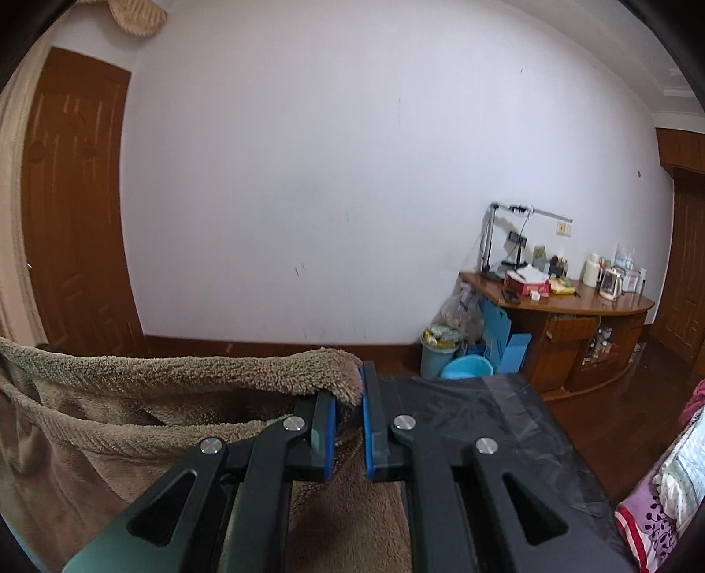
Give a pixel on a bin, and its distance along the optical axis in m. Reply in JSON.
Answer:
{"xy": [435, 357], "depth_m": 1.477}

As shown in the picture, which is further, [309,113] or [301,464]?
[309,113]

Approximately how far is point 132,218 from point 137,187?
0.701 ft

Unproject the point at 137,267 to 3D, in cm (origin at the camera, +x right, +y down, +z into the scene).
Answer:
(-143.5, -25.4, 145.4)

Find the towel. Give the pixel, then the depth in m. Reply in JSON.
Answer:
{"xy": [154, 375], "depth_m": 0.101}

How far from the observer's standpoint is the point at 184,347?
5.626 ft

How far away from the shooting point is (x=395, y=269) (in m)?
1.538

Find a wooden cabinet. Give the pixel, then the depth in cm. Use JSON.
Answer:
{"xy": [573, 326], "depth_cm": 109.8}

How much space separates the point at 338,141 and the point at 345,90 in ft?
1.058

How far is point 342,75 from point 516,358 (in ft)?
5.910

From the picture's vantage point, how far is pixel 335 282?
1.557 metres

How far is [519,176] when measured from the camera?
131.2cm

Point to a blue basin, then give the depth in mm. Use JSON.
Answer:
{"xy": [466, 368], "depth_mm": 1363}

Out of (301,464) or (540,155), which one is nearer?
(301,464)

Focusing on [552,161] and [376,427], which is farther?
[552,161]

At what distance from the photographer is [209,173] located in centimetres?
127.9

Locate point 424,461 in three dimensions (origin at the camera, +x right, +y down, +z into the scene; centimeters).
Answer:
(1.9, 3.8, 5.7)

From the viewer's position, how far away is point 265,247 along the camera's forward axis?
1.465m

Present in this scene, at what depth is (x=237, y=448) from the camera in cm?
6.7

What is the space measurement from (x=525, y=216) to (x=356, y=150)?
1.106 m

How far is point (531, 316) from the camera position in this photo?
1176mm
